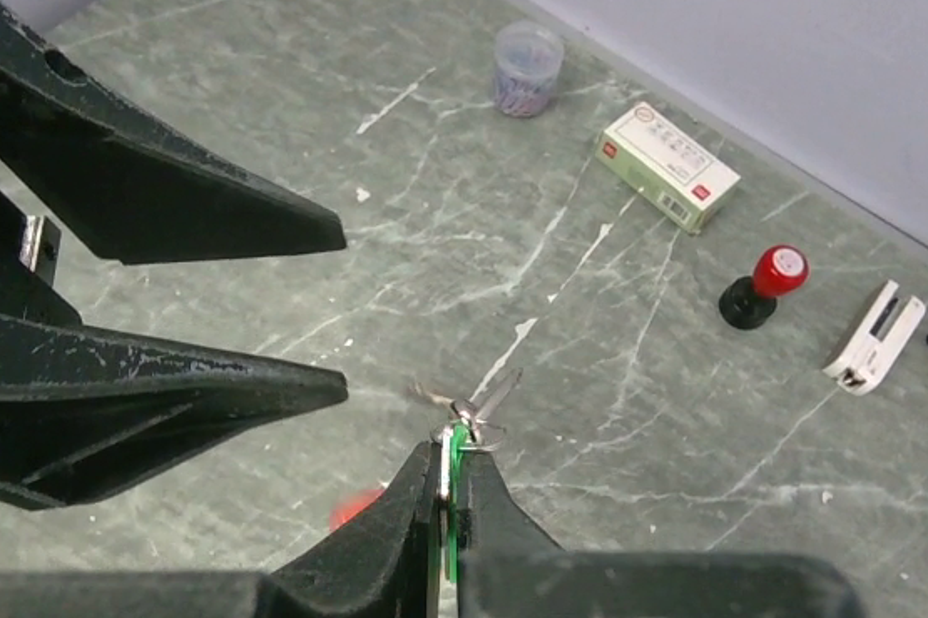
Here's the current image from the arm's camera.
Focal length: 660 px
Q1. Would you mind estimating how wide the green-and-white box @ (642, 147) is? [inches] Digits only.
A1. 2.4

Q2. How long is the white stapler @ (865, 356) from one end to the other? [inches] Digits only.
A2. 3.1

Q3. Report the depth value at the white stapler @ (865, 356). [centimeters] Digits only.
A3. 51.1

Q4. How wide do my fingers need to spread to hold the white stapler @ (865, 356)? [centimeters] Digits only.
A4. 4.1

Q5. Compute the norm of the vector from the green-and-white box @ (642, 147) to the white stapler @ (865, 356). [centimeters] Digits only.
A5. 24.5

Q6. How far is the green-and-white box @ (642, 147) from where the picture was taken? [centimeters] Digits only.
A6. 55.2

